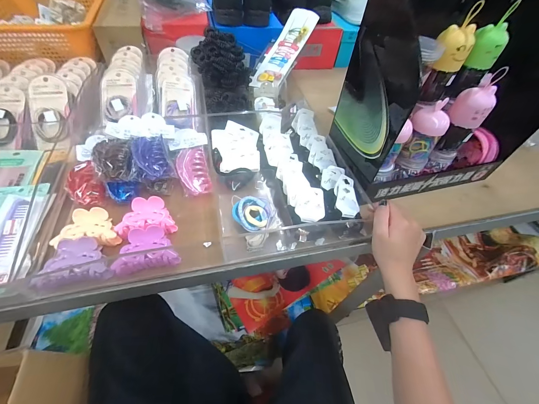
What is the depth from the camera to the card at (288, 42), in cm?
65.2
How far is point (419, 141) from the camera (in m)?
0.390
